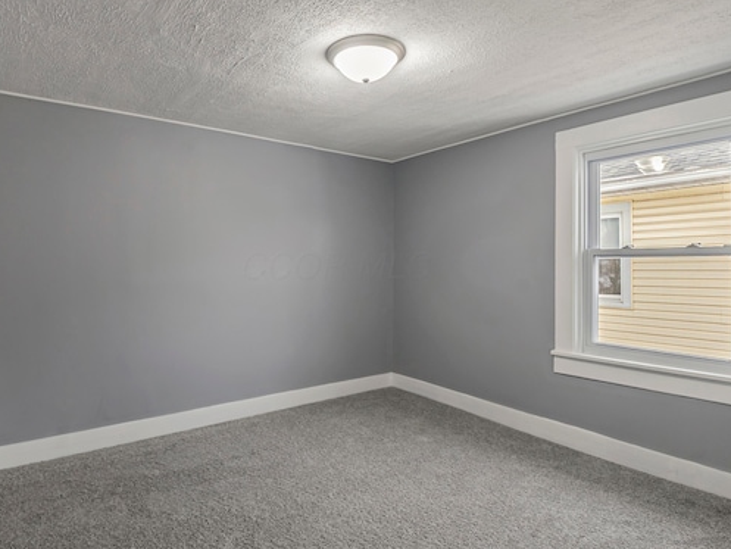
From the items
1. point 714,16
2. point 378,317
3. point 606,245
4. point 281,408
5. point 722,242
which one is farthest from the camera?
point 378,317

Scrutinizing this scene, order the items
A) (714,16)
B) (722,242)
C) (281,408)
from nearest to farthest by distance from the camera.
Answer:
(714,16) → (722,242) → (281,408)

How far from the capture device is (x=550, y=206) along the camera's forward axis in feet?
11.4

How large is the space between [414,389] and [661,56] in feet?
10.8

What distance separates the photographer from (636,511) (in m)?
2.52

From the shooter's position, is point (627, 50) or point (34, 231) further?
point (34, 231)

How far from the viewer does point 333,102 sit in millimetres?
3045

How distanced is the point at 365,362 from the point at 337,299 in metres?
0.74

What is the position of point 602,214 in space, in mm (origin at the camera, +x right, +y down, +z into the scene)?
(1650, -424, 3347)

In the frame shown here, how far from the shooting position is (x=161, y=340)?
338 cm

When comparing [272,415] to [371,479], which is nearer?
[371,479]

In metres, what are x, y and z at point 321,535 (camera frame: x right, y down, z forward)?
(-0.21, 1.24, 2.21)

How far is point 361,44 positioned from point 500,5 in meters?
0.62

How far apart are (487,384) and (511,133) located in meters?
2.05

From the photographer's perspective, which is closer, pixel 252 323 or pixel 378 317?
pixel 252 323

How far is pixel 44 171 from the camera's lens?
2.89 meters

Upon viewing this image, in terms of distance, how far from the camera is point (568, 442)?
336 centimetres

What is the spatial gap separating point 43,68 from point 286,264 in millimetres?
2236

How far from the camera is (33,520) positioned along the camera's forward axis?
7.29 feet

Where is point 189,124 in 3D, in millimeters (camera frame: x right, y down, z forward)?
(-1368, -1160, 3476)

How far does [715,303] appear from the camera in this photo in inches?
112

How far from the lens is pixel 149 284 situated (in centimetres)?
332

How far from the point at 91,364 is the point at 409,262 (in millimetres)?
2905
